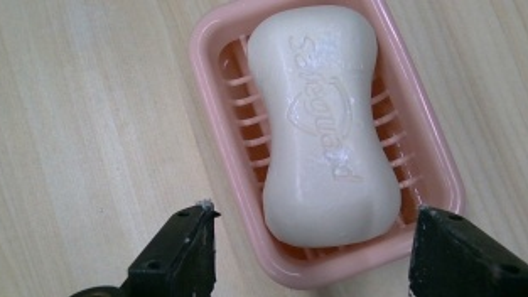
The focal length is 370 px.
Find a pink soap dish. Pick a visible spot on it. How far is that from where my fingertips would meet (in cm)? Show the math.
Where the fingertips would meet: pixel (306, 223), depth ≈ 11.2 cm
Pink soap dish: pixel (301, 267), depth ≈ 13.8 cm
Ahead = object depth - fingertip depth = 13.8 - 11.2 = 2.6 cm
Right of the fingertips ≈ 0.0 cm
Down from the fingertips ≈ 1.8 cm
Distance = √(ahead² + right² + down²) = √(2.6² + 0.0² + 1.8²) = 3.2 cm
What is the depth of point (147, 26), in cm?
18.7
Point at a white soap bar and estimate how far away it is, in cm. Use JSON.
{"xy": [331, 189], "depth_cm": 12.6}
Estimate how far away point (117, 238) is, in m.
0.176
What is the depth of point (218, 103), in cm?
14.8
